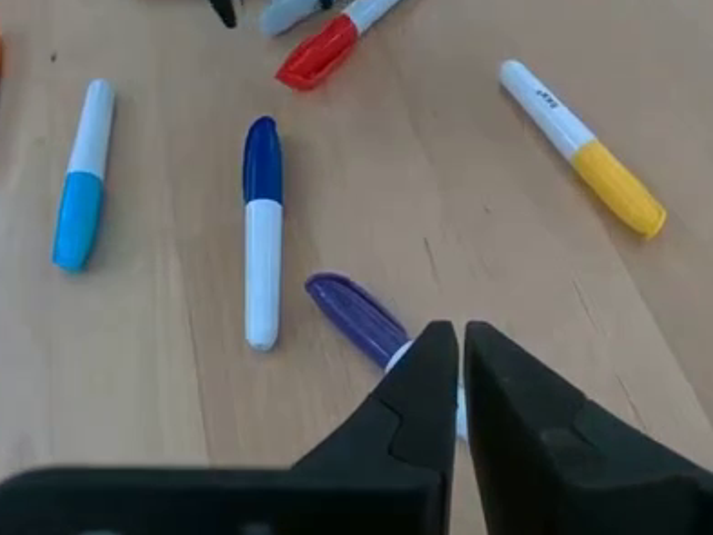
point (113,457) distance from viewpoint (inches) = 7.2
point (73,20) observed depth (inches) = 11.2
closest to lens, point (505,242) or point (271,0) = point (505,242)
